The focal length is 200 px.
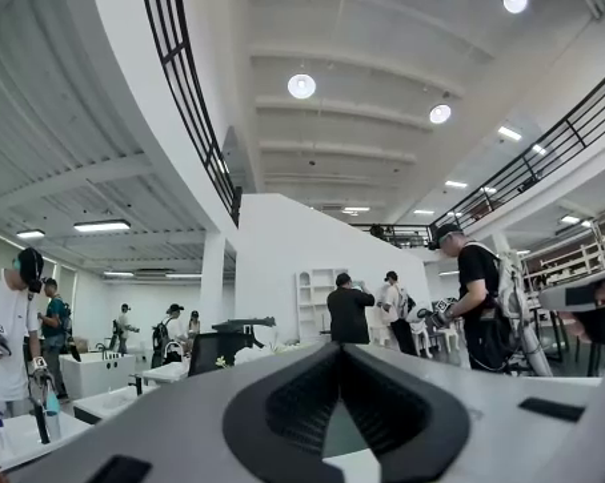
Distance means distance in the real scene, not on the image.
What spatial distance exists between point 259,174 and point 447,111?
599.7cm

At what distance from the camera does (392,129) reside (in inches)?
231.07

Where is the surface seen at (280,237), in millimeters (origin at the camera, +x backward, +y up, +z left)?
(-4216, 83, 459)

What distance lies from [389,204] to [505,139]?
19.655 feet

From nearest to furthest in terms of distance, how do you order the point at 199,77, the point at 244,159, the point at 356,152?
1. the point at 199,77
2. the point at 244,159
3. the point at 356,152

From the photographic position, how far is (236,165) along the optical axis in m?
6.689

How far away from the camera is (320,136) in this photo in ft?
20.777

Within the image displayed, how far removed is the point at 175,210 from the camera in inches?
118.95

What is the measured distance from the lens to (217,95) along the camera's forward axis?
3311mm

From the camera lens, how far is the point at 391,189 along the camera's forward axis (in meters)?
8.761

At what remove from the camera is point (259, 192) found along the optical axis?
289.60 inches

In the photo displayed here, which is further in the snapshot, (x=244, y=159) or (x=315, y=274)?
(x=244, y=159)

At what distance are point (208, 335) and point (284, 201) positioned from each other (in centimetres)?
346.6

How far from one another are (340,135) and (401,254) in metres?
4.507

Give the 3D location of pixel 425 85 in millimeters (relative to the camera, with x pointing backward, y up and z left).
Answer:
(-4184, 4514, -3294)

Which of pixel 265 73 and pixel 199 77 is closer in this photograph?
pixel 199 77

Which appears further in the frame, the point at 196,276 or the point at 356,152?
the point at 356,152

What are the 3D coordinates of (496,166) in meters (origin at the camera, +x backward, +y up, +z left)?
(-5.629, 3.167, -7.725)

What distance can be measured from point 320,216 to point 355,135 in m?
3.770

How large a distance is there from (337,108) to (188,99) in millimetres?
4357

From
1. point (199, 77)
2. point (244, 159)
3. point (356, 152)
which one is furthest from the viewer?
point (356, 152)

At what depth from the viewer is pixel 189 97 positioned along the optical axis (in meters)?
2.198

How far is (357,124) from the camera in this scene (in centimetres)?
580.4
